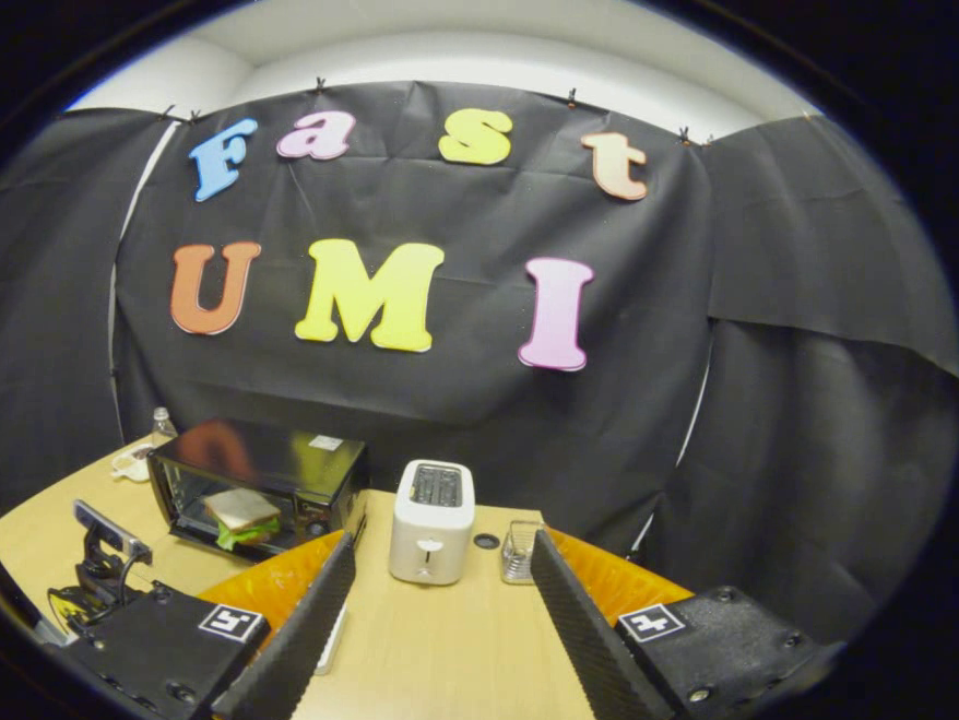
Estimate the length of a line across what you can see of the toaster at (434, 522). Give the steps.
Actual size ≈ 11.0 cm
Edges: (393, 519), (472, 526)
Size in the image = sqrt((472 - 393)^2 + (526 - 519)^2) = 79 px
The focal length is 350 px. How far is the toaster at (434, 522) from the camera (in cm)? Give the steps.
Distance from the camera = focal length * actual size / size in the image = 350 * 11.0 / 79 = 48.7 cm
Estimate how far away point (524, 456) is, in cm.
79.5
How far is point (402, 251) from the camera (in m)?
0.738
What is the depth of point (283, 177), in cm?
70.5
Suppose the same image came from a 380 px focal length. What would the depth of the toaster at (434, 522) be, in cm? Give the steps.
Distance from the camera = focal length * actual size / size in the image = 380 * 11.0 / 79 = 52.9 cm
